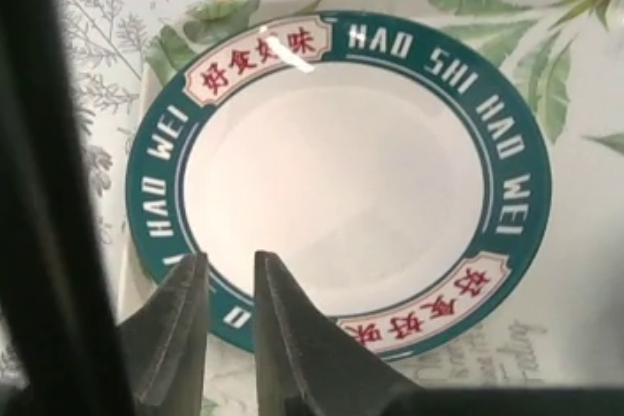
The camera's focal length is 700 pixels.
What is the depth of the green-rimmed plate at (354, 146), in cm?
32.8
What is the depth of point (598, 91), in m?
0.367
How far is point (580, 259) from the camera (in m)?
0.318
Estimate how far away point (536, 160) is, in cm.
32.2
